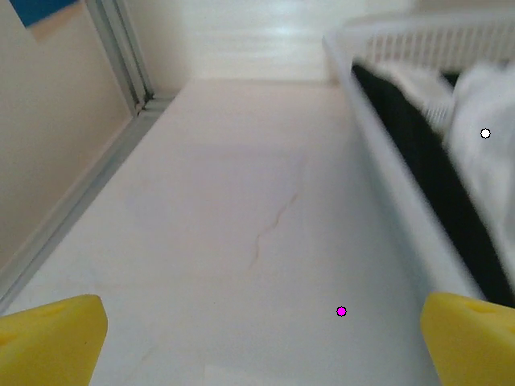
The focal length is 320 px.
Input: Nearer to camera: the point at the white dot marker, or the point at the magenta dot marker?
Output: That's the point at the white dot marker.
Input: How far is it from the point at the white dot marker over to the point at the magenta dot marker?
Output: approx 148 mm
